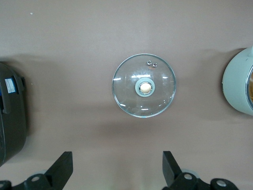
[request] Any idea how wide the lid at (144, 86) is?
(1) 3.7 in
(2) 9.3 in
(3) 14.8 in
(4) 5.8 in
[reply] (2) 9.3 in
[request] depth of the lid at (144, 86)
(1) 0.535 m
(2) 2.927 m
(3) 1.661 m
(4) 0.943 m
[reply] (1) 0.535 m
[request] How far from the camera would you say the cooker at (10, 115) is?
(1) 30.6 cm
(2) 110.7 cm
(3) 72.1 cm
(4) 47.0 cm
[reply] (4) 47.0 cm
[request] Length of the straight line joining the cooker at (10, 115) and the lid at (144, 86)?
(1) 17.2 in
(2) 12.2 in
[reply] (1) 17.2 in
